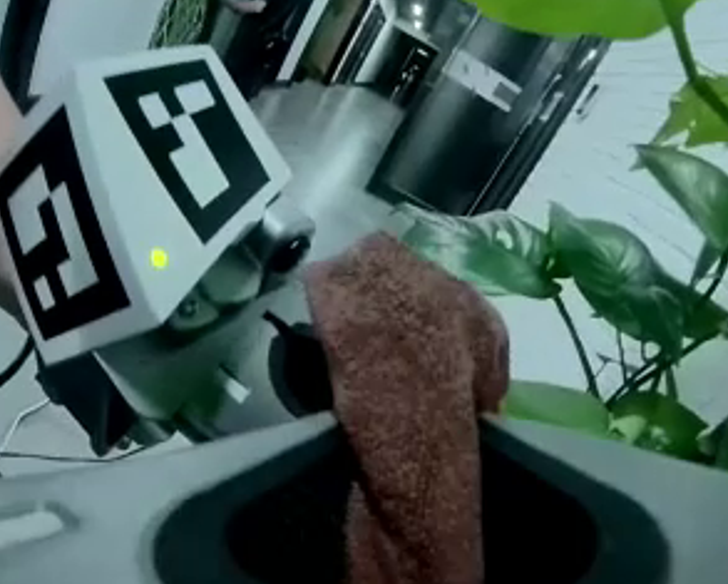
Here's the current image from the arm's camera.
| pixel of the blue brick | not in this picture |
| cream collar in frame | no |
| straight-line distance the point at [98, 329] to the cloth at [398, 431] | 0.076 meters |
